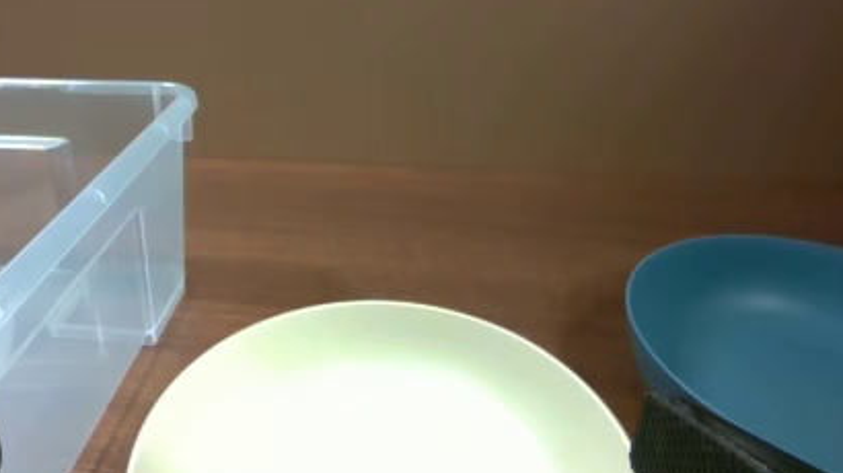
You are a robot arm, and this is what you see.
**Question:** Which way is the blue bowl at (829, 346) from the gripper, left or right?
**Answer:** right

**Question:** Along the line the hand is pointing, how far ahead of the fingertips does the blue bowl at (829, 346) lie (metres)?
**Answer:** 0.239

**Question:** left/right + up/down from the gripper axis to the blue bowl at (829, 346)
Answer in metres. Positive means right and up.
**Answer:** (0.286, -0.176)

